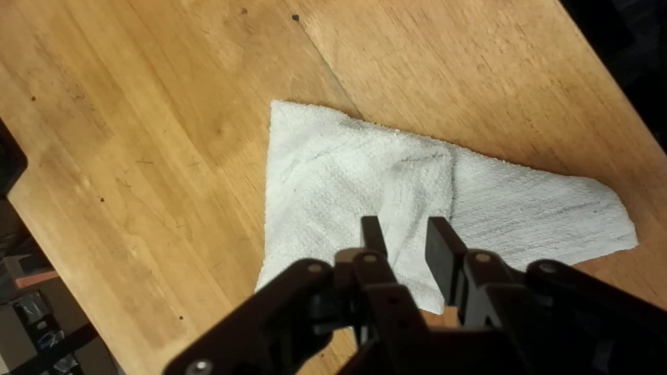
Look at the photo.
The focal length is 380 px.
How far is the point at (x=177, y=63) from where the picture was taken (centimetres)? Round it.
35 centimetres from the camera.
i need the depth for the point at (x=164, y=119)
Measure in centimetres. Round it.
37 centimetres, roughly.
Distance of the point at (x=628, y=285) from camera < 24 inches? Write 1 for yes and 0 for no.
1
